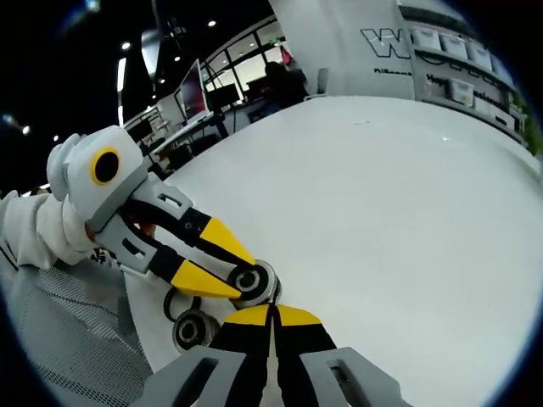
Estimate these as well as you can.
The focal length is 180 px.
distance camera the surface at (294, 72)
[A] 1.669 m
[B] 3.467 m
A
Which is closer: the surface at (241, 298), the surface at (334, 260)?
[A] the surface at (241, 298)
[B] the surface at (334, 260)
A
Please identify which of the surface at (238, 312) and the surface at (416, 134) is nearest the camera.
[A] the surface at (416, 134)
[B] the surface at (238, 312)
B
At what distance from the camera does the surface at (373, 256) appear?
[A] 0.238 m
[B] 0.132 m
B
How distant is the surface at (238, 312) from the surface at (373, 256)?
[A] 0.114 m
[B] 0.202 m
A
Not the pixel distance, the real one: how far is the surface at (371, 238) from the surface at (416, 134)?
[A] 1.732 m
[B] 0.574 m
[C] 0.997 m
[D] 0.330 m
D
